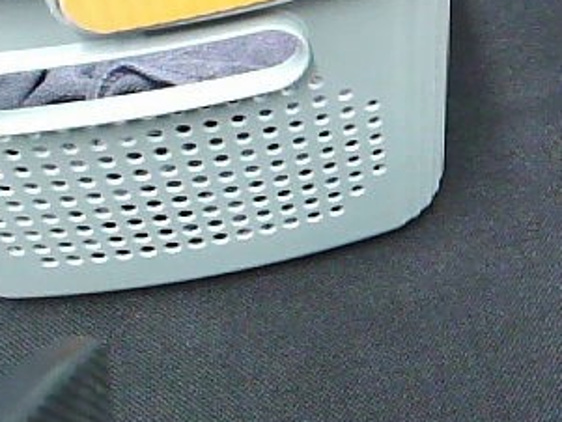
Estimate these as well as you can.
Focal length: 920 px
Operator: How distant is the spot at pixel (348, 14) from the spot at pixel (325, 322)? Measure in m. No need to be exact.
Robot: 0.15
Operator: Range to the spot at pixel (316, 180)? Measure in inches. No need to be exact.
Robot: 15
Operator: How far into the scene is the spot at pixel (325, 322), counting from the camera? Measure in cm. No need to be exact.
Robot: 42
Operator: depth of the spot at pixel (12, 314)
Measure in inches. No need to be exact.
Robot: 17
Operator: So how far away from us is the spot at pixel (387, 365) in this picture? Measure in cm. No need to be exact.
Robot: 40
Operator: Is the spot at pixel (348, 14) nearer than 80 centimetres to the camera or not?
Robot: yes
